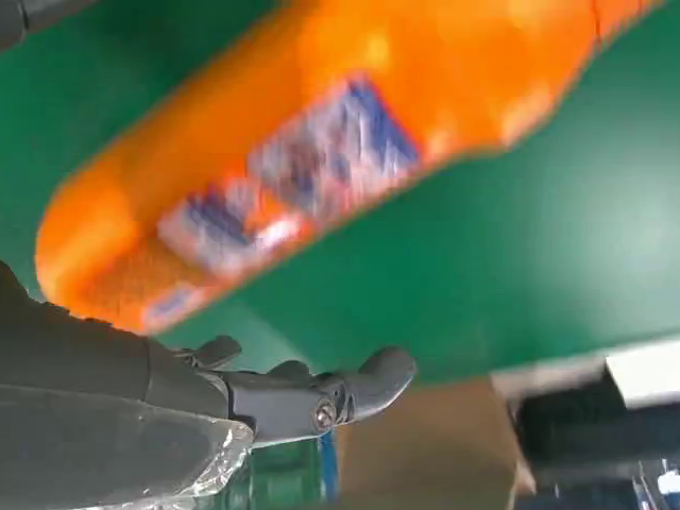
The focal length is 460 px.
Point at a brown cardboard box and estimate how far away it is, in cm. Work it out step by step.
Position in the image: (406, 477)
Edge pixels: (338, 443), (516, 443)
Size in the image = 516 - 338 = 178 px
True size ≈ 22.4 cm
Distance = focal length * true size / size in the image = 460 * 22.4 / 178 = 57.9 cm
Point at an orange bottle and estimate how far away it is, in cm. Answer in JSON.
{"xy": [187, 207], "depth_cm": 18.6}
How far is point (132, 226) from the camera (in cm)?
19.4
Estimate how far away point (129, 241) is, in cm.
19.8
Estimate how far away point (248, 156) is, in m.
0.17
